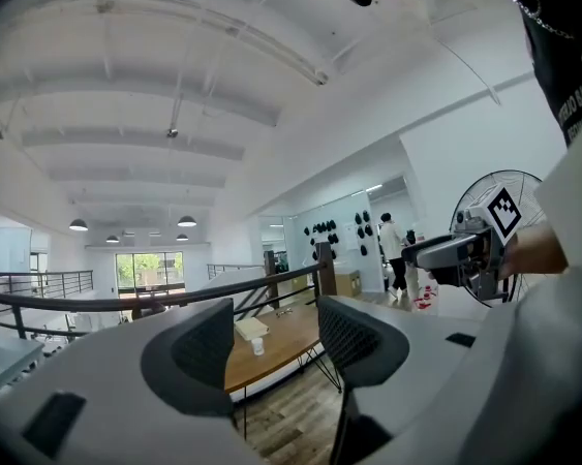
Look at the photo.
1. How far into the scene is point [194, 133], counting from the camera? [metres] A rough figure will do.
Looks like 2.48 metres.
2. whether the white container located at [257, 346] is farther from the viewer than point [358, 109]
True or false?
False.
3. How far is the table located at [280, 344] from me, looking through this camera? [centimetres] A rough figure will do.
It's 76 centimetres away.
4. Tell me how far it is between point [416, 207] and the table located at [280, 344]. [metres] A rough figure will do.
It's about 3.27 metres.
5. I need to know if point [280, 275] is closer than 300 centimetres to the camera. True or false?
True.
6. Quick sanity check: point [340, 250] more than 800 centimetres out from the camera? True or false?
False.
